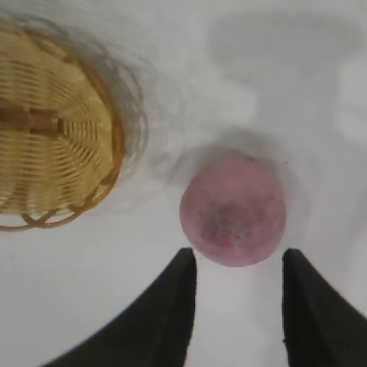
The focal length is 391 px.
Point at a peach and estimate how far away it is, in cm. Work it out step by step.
Position in the image: (232, 209)
Opposite edges: (222, 159), (243, 266)
Span in the image = √((243 − 222)² + (266 − 159)²) = 109 px
Actual span ≈ 6.3 cm
Depth = focal length × actual span / span in the image = 391 × 6.3 / 109 = 22.6 cm
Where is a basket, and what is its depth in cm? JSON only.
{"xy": [47, 129], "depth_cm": 23.8}
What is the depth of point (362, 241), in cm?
24.3
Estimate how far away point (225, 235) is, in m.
0.21
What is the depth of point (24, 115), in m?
0.24
